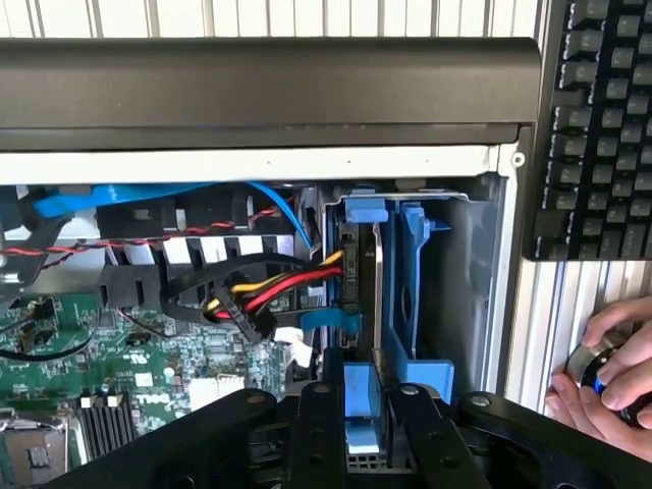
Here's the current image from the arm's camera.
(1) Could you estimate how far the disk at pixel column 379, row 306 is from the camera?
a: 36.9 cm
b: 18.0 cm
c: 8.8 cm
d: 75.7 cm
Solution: b
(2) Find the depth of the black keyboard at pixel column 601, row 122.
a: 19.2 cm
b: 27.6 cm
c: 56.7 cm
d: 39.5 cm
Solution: b
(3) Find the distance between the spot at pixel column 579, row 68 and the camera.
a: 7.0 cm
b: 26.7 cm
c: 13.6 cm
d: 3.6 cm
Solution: b
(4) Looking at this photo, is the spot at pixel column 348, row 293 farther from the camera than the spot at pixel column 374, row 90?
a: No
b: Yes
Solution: b
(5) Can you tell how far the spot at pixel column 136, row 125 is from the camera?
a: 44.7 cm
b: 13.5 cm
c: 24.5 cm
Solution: b
